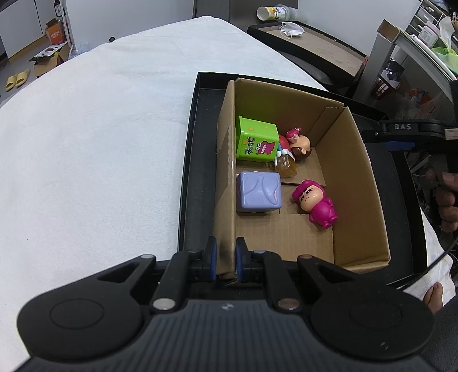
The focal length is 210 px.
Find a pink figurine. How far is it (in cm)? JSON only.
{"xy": [315, 201], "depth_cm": 22.4}
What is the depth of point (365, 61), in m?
0.500
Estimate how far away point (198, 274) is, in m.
0.097
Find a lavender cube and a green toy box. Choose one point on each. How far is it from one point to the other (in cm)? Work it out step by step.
Lavender cube: at (259, 191), depth ≈ 21.2 cm
Green toy box: at (256, 140), depth ≈ 23.5 cm
Difference in the image plane ≈ 5.8 cm
Depth difference = 23.5 - 21.2 = 2.3 cm
Total distance = √(difference in the image plane² + depth difference²) = √(5.8² + 2.3²) = 6.2 cm
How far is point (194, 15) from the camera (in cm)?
121.8
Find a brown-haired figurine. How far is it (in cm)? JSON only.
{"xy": [299, 142], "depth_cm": 26.9}
